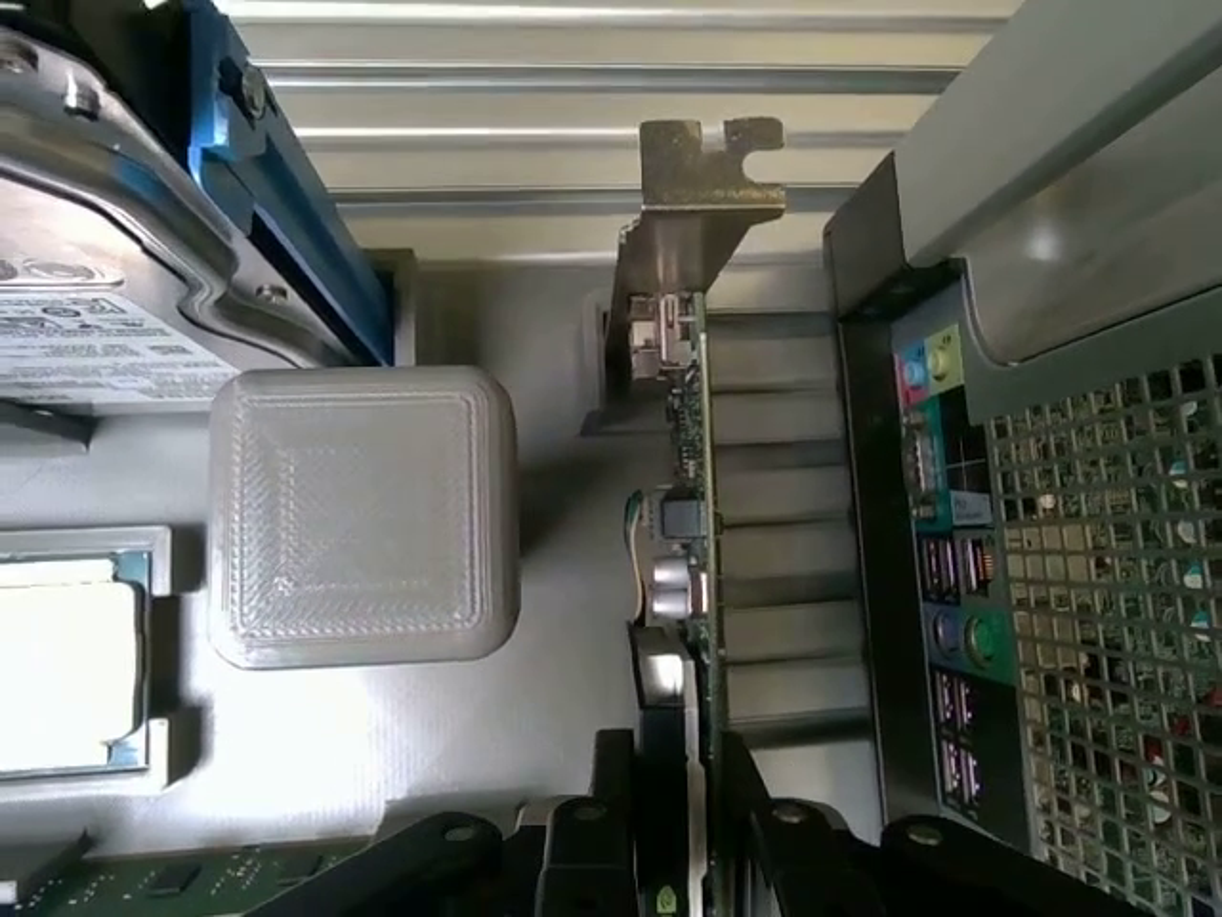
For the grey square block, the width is 3 centimetres.
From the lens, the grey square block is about 7 centimetres away.
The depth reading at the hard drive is 11 centimetres.
